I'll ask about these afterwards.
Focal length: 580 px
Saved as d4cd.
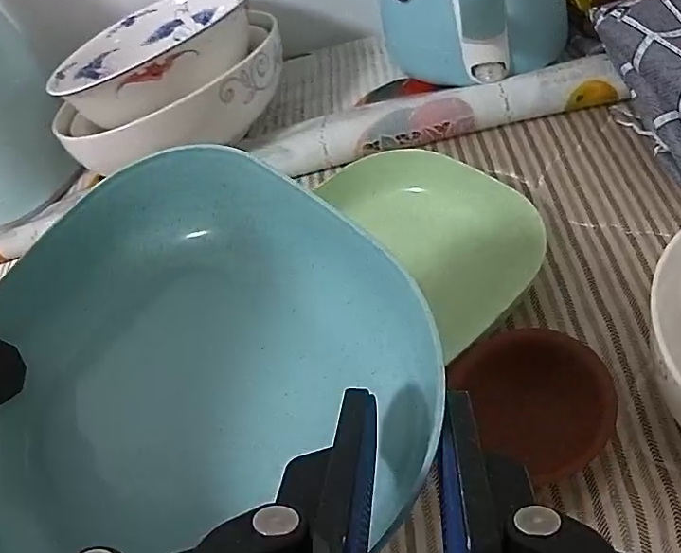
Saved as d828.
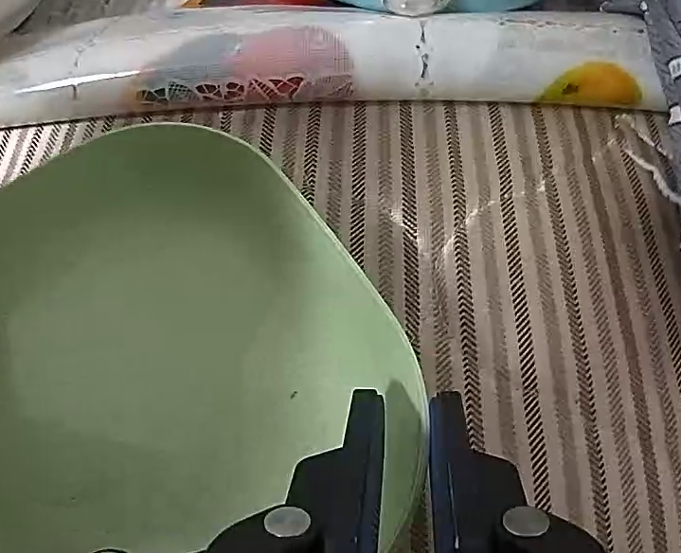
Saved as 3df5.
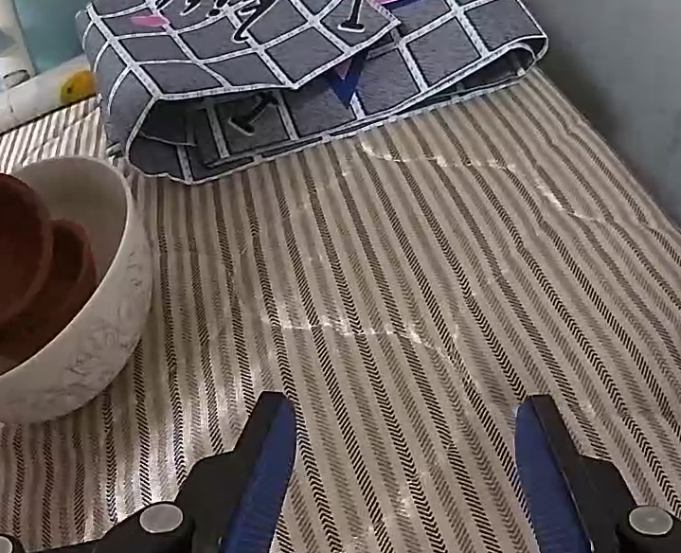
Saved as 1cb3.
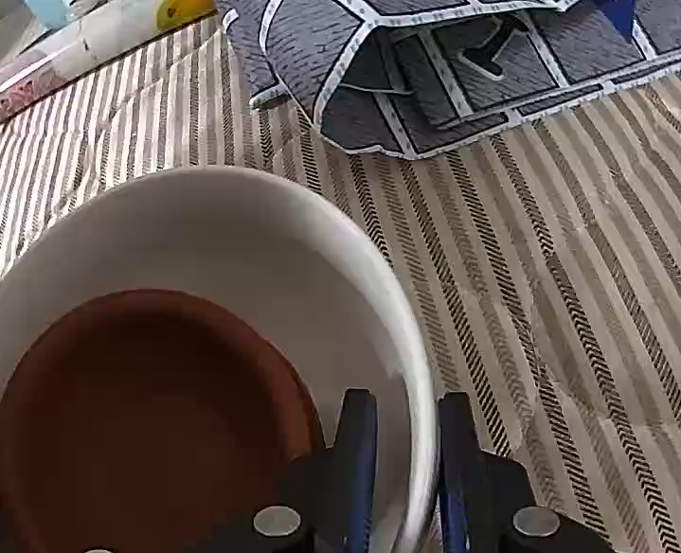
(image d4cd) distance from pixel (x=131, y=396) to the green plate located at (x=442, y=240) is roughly 8.2 in
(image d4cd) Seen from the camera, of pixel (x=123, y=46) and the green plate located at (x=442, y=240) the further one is pixel (x=123, y=46).
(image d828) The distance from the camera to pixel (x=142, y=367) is 6.3 in.
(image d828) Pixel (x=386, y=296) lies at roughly 6.5 in from the camera.
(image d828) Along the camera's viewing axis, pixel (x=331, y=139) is 7.6 in out.
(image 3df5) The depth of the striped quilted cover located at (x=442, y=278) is 9.6 in.
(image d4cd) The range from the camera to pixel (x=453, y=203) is 13.0 in.
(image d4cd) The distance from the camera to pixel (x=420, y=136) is 14.7 in.
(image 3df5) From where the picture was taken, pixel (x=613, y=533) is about 2.7 in away.
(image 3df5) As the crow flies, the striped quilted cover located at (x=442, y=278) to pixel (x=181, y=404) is 4.7 in.
